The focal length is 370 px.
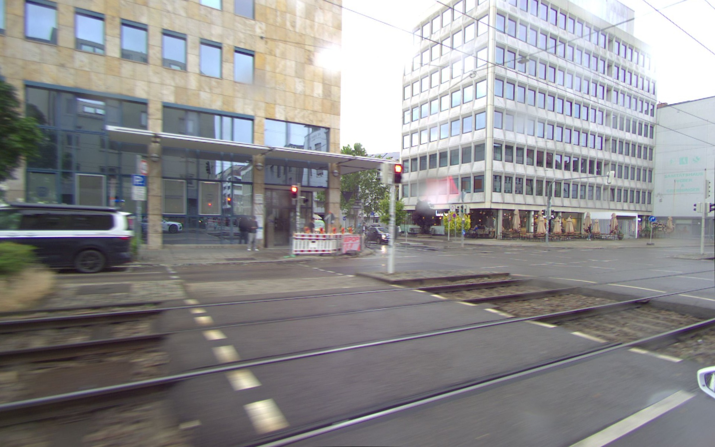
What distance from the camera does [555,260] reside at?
1645 cm

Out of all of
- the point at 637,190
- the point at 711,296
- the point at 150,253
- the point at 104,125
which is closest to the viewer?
the point at 711,296

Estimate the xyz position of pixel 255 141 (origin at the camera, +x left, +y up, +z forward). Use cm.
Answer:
(562, 436, 1973)

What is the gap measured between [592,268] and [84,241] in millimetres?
17074

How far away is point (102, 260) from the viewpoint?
11.1m

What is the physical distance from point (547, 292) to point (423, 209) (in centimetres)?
3314

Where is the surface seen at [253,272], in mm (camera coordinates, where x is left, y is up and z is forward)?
(3346, -1392, 11453)

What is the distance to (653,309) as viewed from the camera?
7948 mm

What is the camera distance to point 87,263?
1095 centimetres

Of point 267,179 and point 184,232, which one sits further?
point 267,179

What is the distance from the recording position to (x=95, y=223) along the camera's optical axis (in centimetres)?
1103

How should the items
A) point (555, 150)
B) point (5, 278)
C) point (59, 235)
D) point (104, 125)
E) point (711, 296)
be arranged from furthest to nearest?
point (555, 150) → point (104, 125) → point (59, 235) → point (711, 296) → point (5, 278)

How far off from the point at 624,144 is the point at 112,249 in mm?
65154

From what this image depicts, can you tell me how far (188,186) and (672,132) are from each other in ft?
227

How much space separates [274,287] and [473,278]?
593 cm

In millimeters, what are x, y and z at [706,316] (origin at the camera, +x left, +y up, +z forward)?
(-6896, -1722, 7302)

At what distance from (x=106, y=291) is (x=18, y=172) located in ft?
40.1

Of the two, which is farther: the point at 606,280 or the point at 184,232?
the point at 184,232

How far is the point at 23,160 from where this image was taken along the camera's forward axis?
49.6 feet

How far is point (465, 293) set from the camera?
30.0 ft

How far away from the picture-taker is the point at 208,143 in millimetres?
17096

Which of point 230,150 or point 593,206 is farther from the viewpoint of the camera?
point 593,206

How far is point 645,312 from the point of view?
7.55 metres
